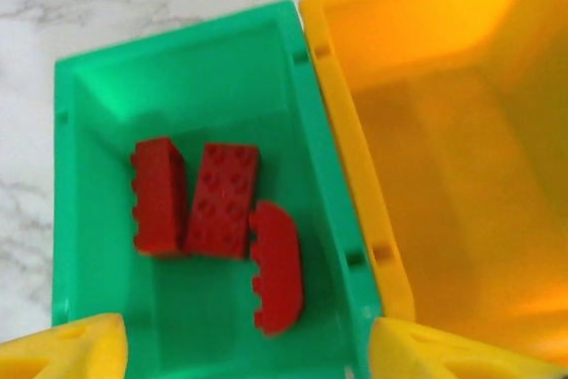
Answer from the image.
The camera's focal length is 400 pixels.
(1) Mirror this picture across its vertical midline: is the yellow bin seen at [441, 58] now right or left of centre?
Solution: left
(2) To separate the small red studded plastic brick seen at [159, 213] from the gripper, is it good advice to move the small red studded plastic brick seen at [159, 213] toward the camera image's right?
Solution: no
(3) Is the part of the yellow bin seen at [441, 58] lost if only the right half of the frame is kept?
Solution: no
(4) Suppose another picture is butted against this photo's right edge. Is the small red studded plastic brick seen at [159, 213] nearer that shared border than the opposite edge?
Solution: no
